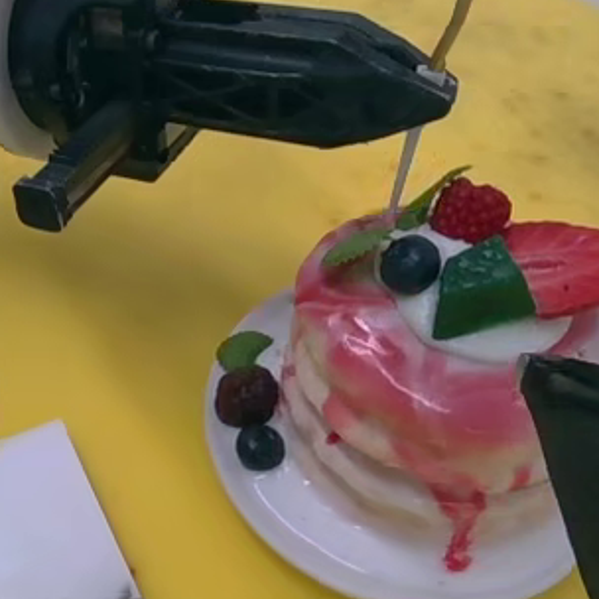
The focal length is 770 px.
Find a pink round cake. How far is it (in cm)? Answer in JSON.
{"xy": [422, 300], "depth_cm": 18.3}
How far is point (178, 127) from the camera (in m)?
0.216
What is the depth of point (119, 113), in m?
0.202
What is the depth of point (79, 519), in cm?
21.9
